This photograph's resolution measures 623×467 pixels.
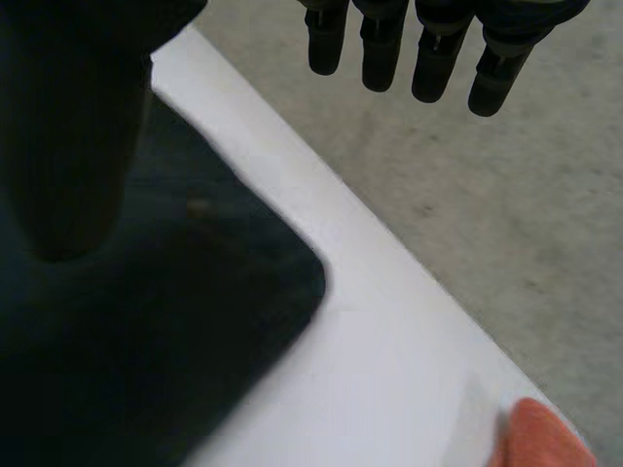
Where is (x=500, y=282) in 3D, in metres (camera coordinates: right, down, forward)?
(0.316, 0.086, 0.626)

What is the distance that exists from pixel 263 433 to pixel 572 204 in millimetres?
566

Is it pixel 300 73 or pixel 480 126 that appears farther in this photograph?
pixel 300 73

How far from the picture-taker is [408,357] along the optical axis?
0.397 m

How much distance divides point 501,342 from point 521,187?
25.9 centimetres

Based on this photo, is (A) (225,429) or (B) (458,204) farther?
(B) (458,204)

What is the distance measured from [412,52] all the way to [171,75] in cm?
39.0

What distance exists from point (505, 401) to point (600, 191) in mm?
331

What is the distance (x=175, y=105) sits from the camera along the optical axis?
46.2 centimetres

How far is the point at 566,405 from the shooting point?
605 mm

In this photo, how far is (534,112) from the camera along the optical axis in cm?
57.3

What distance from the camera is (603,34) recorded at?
0.526 m

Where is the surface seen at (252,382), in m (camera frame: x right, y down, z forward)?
(-0.034, 0.093, 0.233)

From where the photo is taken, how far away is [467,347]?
532 millimetres

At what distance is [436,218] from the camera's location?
0.658 m

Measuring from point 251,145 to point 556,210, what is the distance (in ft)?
1.528

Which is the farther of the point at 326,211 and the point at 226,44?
the point at 226,44

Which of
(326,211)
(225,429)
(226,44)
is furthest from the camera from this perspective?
(226,44)

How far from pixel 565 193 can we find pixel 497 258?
0.450ft

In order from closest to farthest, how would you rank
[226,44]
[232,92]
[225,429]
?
[225,429] → [232,92] → [226,44]

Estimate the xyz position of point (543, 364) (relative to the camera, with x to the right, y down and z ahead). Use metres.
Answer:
(0.379, 0.216, 0.612)

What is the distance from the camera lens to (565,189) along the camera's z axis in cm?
56.9

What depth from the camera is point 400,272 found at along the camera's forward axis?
1.866ft
